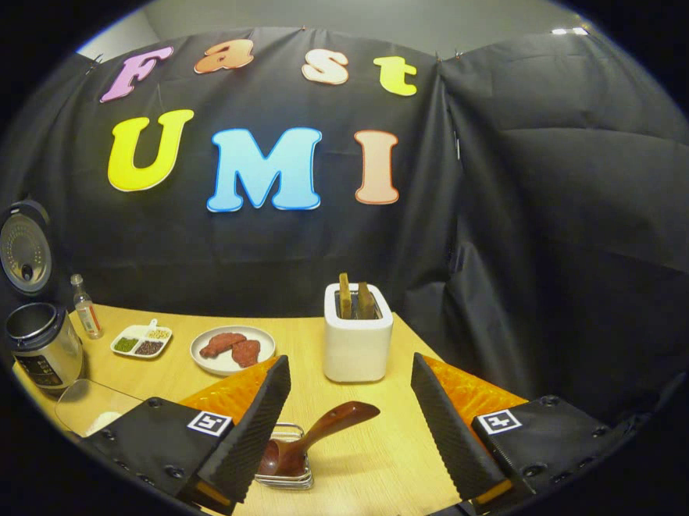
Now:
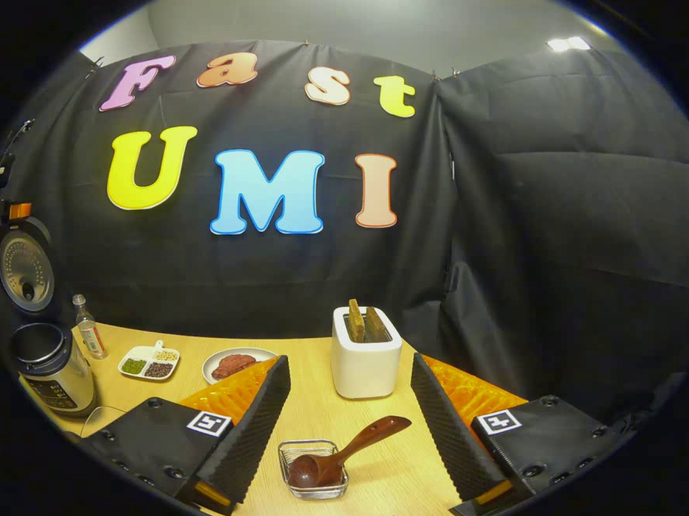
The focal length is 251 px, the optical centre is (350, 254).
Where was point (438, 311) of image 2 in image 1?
[443, 293]
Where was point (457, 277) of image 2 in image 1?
[462, 257]
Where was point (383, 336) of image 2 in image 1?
[372, 313]
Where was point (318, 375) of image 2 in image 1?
[308, 356]
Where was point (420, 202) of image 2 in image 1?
[424, 179]
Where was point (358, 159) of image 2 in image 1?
[357, 136]
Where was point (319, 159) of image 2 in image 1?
[316, 136]
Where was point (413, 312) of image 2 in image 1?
[417, 294]
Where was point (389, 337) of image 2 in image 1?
[379, 314]
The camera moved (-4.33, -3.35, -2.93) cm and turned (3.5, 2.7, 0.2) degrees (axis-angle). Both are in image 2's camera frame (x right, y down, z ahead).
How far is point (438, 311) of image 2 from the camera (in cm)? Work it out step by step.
In image 1: (443, 293)
Lens distortion: too large to triangulate
Depth by eye: about 95.8 cm
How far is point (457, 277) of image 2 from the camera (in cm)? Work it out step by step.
In image 1: (462, 257)
Lens distortion: too large to triangulate
Depth by eye: about 90.2 cm
